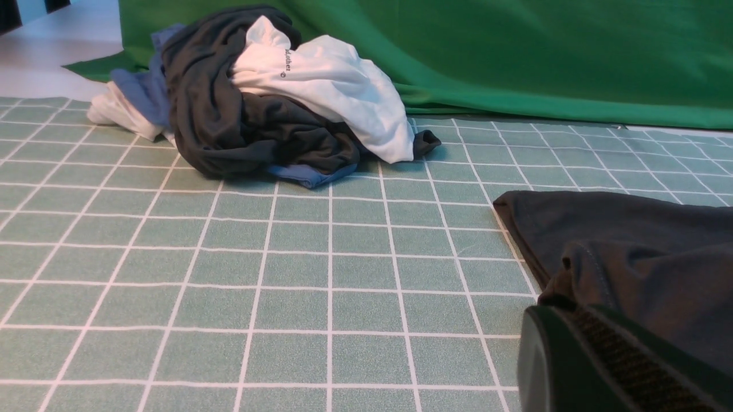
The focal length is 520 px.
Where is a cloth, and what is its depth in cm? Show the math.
Location: (319, 75)
Opposite edges: (246, 43), (407, 122)
Size in pixels = √((407 − 246)² + (122 − 43)²) = 179 px
Actual size ≈ 17.1 cm
Depth = focal length × actual size ÷ size in pixels = 520 × 17.1 ÷ 179 = 49.7 cm
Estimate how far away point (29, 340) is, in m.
0.295
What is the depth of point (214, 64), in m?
0.478
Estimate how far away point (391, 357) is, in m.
0.307
